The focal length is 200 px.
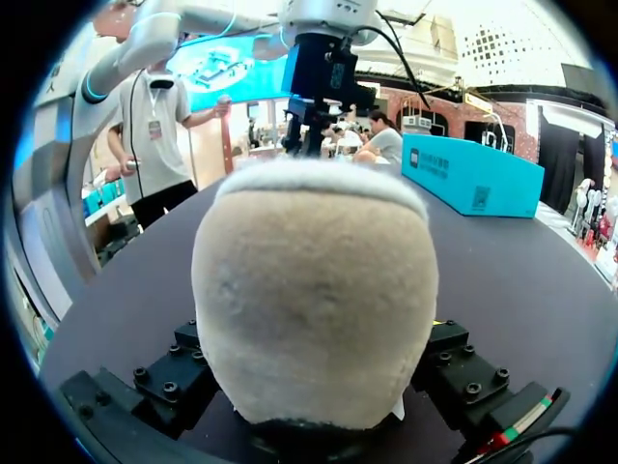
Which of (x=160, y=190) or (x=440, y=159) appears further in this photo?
(x=160, y=190)

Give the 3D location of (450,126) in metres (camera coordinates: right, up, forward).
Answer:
(4.004, 3.486, 4.728)

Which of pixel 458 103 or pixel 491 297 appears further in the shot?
pixel 458 103

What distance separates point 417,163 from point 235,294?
574mm

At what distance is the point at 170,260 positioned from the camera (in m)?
0.218

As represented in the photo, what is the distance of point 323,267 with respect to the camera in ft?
0.145

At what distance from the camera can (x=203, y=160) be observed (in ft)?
11.165

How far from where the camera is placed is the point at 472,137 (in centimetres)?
418.8

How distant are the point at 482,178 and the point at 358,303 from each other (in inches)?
15.43

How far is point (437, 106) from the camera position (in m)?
4.727

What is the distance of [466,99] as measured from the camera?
3615 mm

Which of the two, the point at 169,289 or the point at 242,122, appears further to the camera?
the point at 242,122

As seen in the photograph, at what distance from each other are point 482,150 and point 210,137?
4.636m

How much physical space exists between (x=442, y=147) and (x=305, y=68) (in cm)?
34.4

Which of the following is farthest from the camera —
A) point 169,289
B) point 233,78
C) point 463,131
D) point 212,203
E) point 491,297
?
point 463,131

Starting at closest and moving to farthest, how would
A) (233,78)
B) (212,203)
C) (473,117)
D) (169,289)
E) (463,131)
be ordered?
(169,289) → (212,203) → (233,78) → (473,117) → (463,131)

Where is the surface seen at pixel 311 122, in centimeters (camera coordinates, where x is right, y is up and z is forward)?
(-1.2, 12.8, 19.9)

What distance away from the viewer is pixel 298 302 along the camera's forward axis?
0.142 ft

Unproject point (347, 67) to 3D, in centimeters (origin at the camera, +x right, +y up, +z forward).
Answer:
(2.6, 18.0, 15.8)

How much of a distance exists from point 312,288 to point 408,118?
5.492 m

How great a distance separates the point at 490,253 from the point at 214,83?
165.6 centimetres

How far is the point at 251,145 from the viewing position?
13.059ft

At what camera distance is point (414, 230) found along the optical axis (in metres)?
0.049
